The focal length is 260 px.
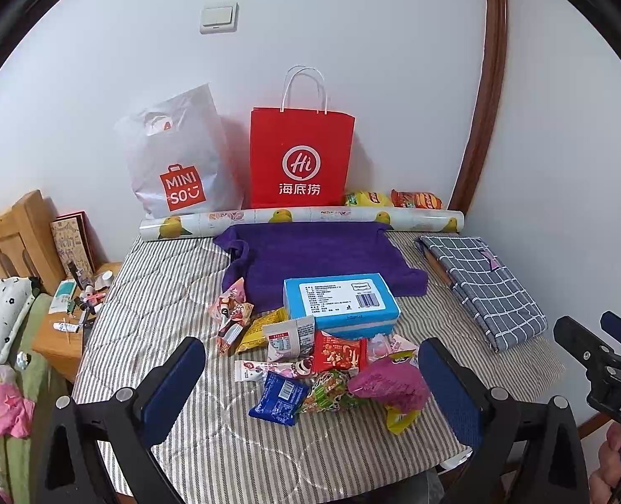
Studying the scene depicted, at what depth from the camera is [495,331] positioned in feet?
1.148

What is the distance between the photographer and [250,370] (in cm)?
28.3

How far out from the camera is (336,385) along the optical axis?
246 millimetres

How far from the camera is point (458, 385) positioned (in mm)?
68

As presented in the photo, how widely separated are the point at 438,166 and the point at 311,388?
0.773 meters

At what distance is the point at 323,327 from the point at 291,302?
0.056 m

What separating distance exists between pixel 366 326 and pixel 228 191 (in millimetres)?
413

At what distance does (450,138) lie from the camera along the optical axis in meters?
0.685

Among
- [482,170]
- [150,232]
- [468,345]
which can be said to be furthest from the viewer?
[482,170]

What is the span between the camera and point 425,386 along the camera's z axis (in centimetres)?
24.7

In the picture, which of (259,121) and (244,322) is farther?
(259,121)

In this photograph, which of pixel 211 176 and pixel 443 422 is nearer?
pixel 443 422

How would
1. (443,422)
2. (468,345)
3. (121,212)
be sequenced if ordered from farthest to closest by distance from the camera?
(121,212)
(468,345)
(443,422)

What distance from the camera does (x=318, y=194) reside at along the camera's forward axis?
605mm

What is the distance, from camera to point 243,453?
213 millimetres

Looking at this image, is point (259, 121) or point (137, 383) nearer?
point (137, 383)

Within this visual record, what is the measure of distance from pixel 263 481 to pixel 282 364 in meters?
0.151

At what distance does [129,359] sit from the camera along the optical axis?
0.281 meters

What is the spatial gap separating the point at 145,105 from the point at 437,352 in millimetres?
734

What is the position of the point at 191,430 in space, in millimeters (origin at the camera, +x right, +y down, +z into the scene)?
(-141, 207, 222)

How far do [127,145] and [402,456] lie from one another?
709mm

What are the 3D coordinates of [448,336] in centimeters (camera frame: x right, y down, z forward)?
(23.7, 14.1, 37.6)

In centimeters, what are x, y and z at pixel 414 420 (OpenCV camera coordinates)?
(13.5, 21.6, 25.9)
